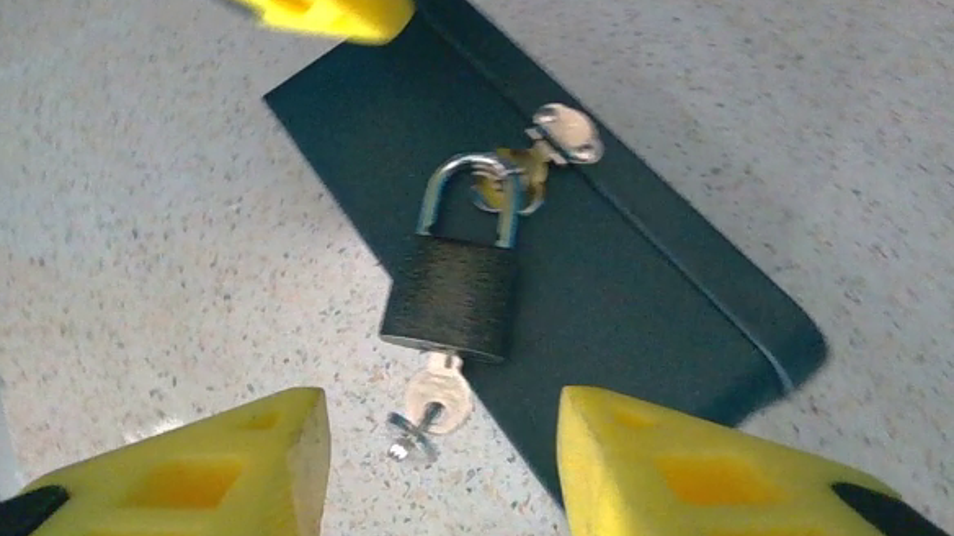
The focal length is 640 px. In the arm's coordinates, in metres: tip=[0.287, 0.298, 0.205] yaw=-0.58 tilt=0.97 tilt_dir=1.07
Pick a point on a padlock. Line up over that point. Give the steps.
Padlock: pixel (458, 294)
Where the gripper would land: (494, 495)
Offset right in the image ≈ -0.003 m
Offset up in the image ≈ 0.039 m
Image right, in the arm's axes = (cos(yaw), sin(yaw)) = (cos(-0.58), sin(-0.58)) = (0.836, -0.548)
Image up, in the arm's axes = (-sin(yaw), cos(yaw)) = (0.548, 0.836)
Move = offset right * image right + offset up * image up = -0.003 * (0.836, -0.548) + 0.039 * (0.548, 0.836) = (0.019, 0.034) m
New position = tip + move = (0.287, 0.298) + (0.019, 0.034) = (0.306, 0.332) m
Length of the move = sqrt(0.019^2 + 0.034^2) = 0.039 m
Lined up before moving (within 0.02 m)? 0.039 >= 0.02, so no
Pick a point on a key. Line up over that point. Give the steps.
Key: pixel (432, 404)
Where the gripper would land: (494, 495)
Offset right in the image ≈ -0.010 m
Offset up in the image ≈ 0.014 m
Image right, in the arm's axes = (cos(yaw), sin(yaw)) = (cos(-0.58), sin(-0.58)) = (0.836, -0.548)
Image up, in the arm's axes = (-sin(yaw), cos(yaw)) = (0.548, 0.836)
Move = offset right * image right + offset up * image up = -0.010 * (0.836, -0.548) + 0.014 * (0.548, 0.836) = (-0.001, 0.017) m
New position = tip + move = (0.287, 0.298) + (-0.001, 0.017) = (0.286, 0.315) m
Length of the move = sqrt((-0.001)^2 + 0.017^2) = 0.017 m
Lined up before moving (within 0.02 m)? 0.017 < 0.02, so yes
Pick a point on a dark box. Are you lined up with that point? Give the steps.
Dark box: pixel (644, 273)
Where the gripper would land: (494, 495)
Offset right in the image ≈ 0.045 m
Offset up in the image ≈ 0.045 m
Image right, in the arm's axes = (cos(yaw), sin(yaw)) = (cos(-0.58), sin(-0.58)) = (0.836, -0.548)
Image up, in the arm's axes = (-sin(yaw), cos(yaw)) = (0.548, 0.836)
Move = offset right * image right + offset up * image up = 0.045 * (0.836, -0.548) + 0.045 * (0.548, 0.836) = (0.062, 0.013) m
New position = tip + move = (0.287, 0.298) + (0.062, 0.013) = (0.349, 0.311) m
Length of the move = sqrt(0.062^2 + 0.013^2) = 0.063 m
Lined up (within 0.02 m)? 0.063 >= 0.02, so no
